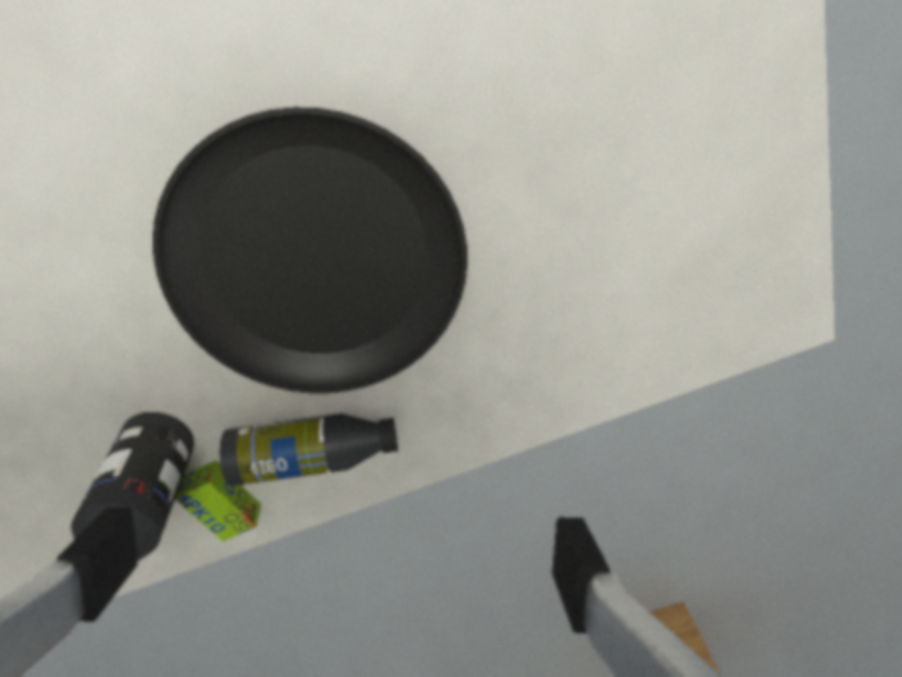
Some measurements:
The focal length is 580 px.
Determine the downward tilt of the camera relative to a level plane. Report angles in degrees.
57 degrees
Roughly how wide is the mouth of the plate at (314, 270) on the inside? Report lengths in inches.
8.5 in
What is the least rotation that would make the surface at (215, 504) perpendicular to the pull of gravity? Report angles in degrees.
1 degree
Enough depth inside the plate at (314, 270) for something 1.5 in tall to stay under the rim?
No
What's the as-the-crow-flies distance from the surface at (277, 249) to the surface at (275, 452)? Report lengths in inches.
6.7 in
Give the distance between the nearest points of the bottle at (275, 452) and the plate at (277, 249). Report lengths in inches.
1.0 in
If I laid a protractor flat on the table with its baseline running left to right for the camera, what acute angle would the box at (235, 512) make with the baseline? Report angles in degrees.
64 degrees
